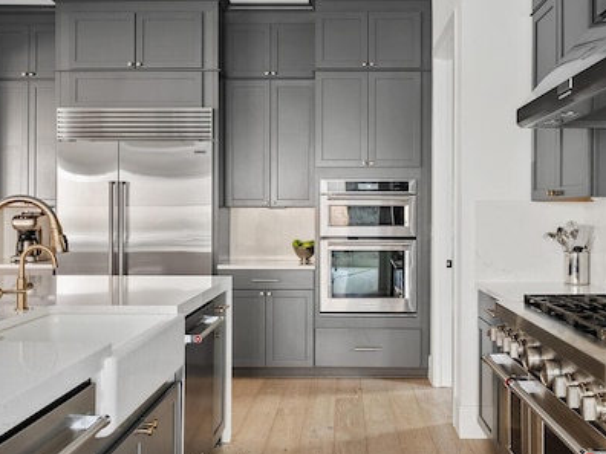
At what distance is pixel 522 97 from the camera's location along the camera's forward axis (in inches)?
142

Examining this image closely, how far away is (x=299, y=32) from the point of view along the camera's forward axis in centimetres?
520

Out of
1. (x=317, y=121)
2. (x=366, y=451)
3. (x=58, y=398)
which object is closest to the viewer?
(x=58, y=398)

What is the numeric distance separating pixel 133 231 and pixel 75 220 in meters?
0.44

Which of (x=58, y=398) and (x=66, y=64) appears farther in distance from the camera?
(x=66, y=64)

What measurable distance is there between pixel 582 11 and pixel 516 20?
93 centimetres

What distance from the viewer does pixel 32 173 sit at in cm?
541

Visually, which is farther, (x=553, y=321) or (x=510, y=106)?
(x=510, y=106)

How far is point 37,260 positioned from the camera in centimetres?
539

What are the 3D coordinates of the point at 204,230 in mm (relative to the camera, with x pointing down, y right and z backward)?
(21, -717, -4930)

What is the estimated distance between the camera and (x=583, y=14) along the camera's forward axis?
2.69 metres

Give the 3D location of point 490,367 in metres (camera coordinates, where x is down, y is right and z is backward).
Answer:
(0.63, 0.84, -2.98)

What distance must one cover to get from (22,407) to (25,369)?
19cm

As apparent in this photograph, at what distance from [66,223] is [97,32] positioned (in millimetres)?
1440

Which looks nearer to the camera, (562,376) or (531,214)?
(562,376)

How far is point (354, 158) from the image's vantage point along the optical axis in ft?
16.4

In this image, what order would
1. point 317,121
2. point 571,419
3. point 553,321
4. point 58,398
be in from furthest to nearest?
point 317,121 > point 553,321 > point 571,419 > point 58,398

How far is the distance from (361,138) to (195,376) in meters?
2.75

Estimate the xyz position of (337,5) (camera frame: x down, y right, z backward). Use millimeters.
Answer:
(-1658, 259, -4973)

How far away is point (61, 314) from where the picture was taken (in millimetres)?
2293

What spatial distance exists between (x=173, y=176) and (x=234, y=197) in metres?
0.52

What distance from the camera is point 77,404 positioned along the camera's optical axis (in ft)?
4.85

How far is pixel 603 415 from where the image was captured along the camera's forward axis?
162 centimetres
